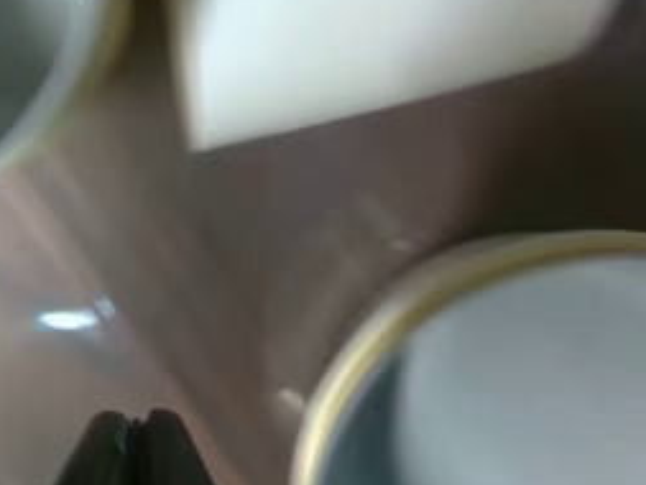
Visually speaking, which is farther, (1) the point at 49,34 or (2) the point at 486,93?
(2) the point at 486,93

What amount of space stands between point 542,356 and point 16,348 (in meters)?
0.14

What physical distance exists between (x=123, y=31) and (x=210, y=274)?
7.1cm

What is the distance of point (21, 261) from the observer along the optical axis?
0.23m

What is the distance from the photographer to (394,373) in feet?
0.76

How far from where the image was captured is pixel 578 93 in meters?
0.23

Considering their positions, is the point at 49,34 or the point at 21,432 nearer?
the point at 49,34

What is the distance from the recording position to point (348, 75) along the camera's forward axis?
15.7cm

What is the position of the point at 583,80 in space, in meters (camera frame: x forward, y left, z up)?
(0.227, -0.064, 0.042)

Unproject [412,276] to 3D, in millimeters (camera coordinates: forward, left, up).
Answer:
(234, -22, -9)

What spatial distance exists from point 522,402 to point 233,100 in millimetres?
131

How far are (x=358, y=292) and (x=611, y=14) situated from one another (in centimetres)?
9.4

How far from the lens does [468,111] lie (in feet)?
0.74

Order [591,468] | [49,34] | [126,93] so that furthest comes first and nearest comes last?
[591,468] > [126,93] > [49,34]

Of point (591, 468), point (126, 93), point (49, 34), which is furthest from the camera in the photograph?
point (591, 468)

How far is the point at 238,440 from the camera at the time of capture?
24.2 cm

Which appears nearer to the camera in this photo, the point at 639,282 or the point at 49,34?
the point at 49,34

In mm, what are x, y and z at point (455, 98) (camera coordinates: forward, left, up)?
(226, -33, 38)

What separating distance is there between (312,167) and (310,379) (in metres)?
0.06

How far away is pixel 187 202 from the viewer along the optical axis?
22.6cm

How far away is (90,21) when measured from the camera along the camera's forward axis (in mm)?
116

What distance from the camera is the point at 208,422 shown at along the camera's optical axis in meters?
0.24

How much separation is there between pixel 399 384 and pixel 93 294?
0.09 metres
